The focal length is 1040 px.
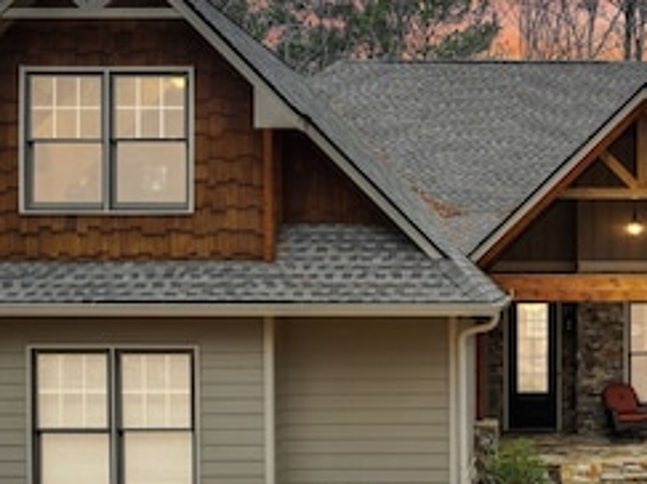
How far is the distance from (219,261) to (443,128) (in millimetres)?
8624

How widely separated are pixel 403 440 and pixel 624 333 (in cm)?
638

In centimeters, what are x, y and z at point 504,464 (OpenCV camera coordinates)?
(237, 291, 1336)

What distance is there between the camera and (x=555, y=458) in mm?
14889

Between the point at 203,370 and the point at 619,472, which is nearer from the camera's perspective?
the point at 203,370

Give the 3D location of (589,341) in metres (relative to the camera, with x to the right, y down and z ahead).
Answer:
(4.47, 1.67, 17.07)

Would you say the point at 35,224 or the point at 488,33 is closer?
the point at 35,224

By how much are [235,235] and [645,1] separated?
2352 cm

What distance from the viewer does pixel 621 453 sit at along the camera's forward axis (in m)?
15.1

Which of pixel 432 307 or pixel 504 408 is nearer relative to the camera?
pixel 432 307

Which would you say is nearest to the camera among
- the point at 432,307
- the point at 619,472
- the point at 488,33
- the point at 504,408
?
the point at 432,307

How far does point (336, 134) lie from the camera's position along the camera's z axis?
1324 centimetres

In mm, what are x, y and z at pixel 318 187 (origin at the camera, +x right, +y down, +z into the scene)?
(-44, -672, 13045)

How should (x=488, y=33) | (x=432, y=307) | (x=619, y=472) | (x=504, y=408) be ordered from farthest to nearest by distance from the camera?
1. (x=488, y=33)
2. (x=504, y=408)
3. (x=619, y=472)
4. (x=432, y=307)

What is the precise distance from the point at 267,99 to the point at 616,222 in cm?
727

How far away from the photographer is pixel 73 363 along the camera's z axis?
40.4 ft

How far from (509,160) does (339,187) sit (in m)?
6.27

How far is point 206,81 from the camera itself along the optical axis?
12.4m

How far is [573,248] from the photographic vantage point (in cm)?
1667

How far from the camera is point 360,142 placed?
16832 mm

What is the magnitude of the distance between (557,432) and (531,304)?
218cm

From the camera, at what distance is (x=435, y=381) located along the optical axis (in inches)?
478

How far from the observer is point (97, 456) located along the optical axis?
12.3 metres
